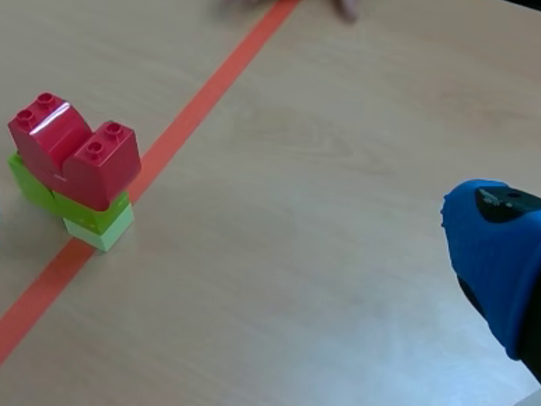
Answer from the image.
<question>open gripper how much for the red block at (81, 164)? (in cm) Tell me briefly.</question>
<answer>The breadth of the red block at (81, 164) is about 4.3 cm.</answer>
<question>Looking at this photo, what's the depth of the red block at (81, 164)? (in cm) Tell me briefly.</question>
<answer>The red block at (81, 164) sits 29.1 cm from the camera.</answer>
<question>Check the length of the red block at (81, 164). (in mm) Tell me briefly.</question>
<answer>The estimated length of the red block at (81, 164) is 74 mm.</answer>
